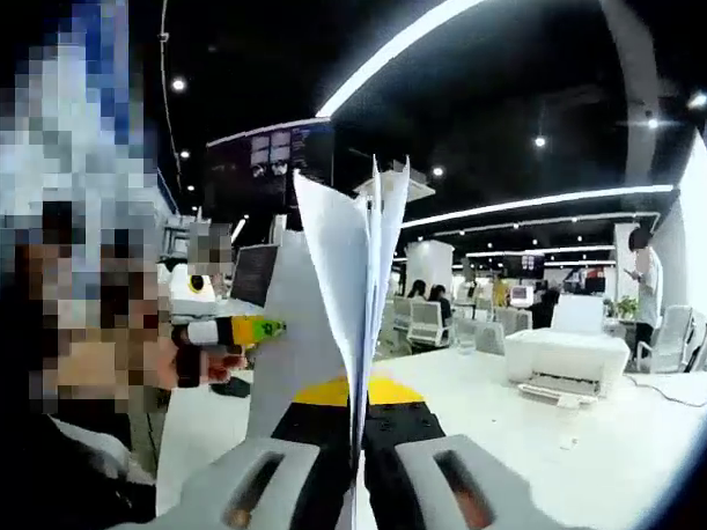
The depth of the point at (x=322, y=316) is 0.20m.
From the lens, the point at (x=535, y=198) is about 3.12m away.
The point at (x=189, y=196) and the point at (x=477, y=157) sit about 5.36m from each other.
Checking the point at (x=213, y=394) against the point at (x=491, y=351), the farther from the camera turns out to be the point at (x=491, y=351).
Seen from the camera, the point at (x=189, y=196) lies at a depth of 4.18m.
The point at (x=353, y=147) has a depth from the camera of 3.00m.
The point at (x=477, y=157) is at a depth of 2.79m.
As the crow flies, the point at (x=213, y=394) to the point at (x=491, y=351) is 1.12m.
